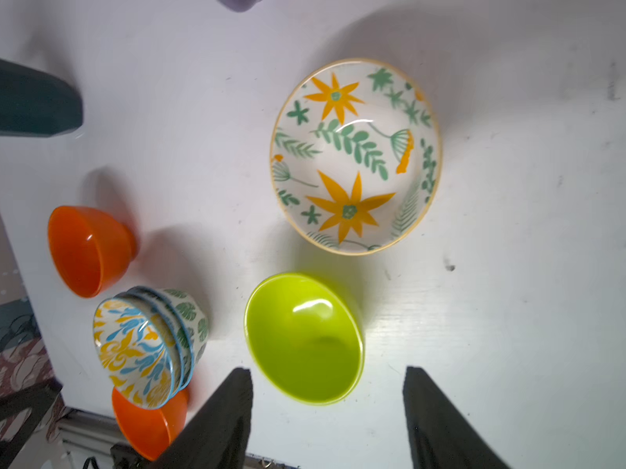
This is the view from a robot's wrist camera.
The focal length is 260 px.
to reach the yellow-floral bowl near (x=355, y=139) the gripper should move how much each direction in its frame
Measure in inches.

0.9 in right, 2.1 in up and 6.9 in forward in the hand's frame.

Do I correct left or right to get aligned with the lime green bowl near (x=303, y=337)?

It's left for the lime green bowl near (x=303, y=337).

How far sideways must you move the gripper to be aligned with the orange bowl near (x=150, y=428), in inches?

Close to 9.7 in left.

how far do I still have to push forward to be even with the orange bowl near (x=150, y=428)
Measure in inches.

5.8 in.

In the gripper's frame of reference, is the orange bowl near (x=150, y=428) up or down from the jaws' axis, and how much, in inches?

The up/down offset of the orange bowl near (x=150, y=428) from the tool axis, in gripper coordinates, is 11.9 in down.

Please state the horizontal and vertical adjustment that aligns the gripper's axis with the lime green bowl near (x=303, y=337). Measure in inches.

The in-plane displacement from the gripper axis to the lime green bowl near (x=303, y=337) amounts to 1.0 in left and 4.7 in down.

